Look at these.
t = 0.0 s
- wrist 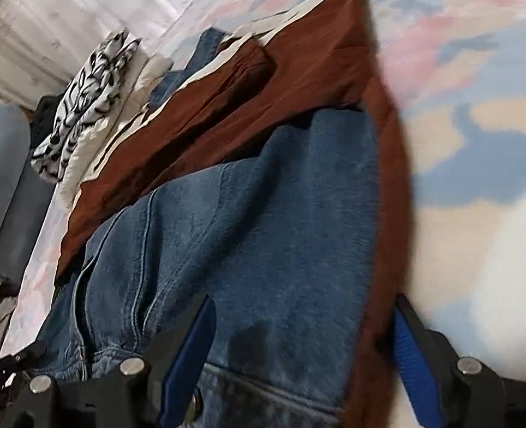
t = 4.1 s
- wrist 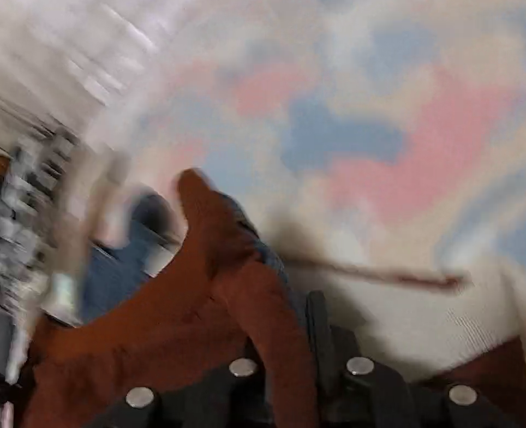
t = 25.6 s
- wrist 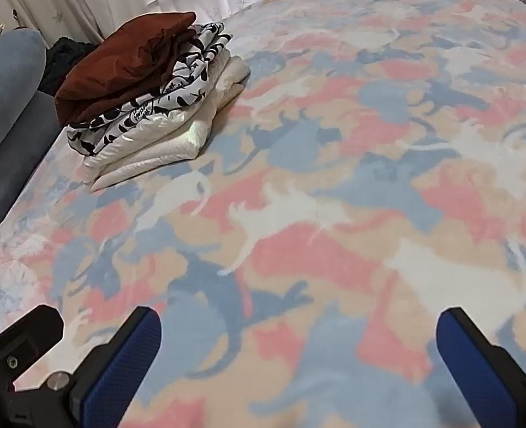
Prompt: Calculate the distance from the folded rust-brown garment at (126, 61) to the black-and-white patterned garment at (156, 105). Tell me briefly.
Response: About 9.0 cm.

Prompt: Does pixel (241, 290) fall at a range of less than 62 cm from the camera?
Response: yes

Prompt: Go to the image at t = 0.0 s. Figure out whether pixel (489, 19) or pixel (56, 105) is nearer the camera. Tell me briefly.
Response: I'd say pixel (489, 19).

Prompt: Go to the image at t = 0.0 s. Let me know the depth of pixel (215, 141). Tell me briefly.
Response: 28.5 cm.

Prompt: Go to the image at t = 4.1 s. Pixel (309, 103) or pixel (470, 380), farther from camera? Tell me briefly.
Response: Pixel (309, 103) is more distant.

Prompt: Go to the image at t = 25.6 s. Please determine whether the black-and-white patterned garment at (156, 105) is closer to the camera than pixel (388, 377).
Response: no

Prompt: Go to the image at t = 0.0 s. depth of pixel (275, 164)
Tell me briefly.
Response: Roughly 19.5 cm.

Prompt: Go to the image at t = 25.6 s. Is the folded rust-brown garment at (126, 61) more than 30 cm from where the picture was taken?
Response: yes

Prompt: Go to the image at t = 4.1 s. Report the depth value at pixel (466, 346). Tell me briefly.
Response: About 9.5 cm.

